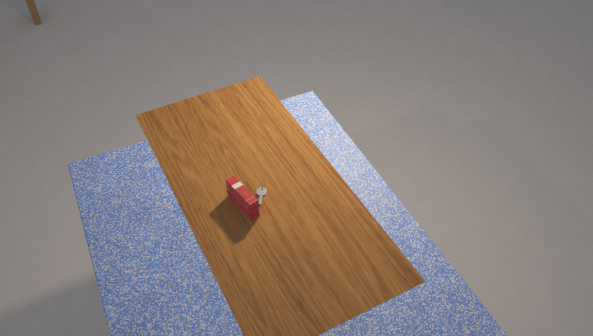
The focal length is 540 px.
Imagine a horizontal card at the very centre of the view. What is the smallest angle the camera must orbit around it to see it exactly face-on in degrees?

44

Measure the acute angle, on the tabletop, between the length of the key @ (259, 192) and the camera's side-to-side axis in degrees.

86

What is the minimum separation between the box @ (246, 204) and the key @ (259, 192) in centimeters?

1.5

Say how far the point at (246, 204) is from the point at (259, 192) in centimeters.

7.6

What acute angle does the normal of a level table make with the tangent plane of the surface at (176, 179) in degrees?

90

